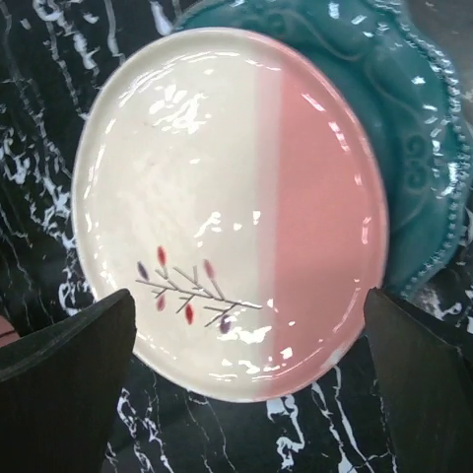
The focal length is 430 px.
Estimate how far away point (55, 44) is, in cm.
31.9
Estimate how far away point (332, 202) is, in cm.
20.0
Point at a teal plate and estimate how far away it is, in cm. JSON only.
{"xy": [356, 36], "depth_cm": 20.7}
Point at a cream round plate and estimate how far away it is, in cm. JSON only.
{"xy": [231, 207], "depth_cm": 23.3}
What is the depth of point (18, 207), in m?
0.367
